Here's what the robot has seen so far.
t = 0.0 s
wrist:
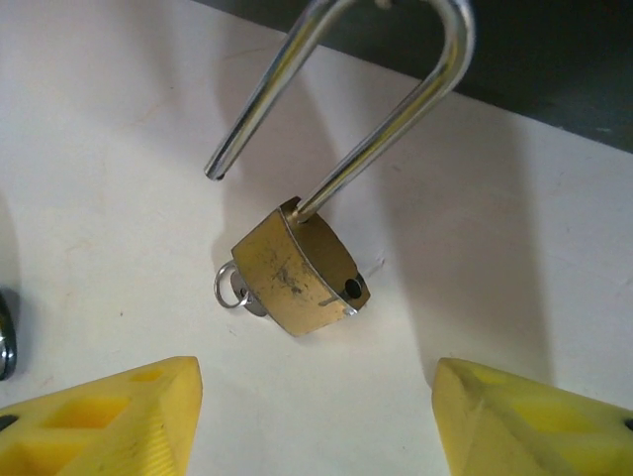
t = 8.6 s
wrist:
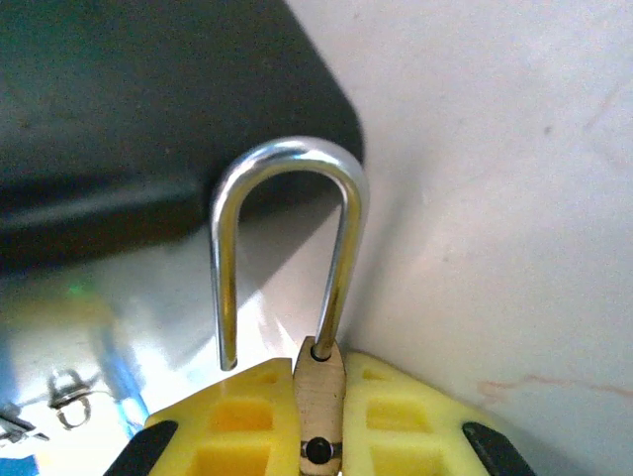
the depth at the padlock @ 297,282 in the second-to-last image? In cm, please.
~9.0 cm
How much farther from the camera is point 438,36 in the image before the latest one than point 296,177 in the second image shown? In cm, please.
2.2 cm
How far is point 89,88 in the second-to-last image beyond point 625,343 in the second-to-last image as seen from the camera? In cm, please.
~8.1 cm
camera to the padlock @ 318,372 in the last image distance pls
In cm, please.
~8.0 cm
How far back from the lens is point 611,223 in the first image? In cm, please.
~8.1 cm
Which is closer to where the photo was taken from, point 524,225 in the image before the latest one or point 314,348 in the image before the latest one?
Point 524,225 in the image before the latest one
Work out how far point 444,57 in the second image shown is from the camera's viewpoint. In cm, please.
~5.5 cm
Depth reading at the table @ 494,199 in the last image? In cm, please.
~5.5 cm
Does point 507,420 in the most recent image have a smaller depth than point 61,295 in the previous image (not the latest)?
Yes
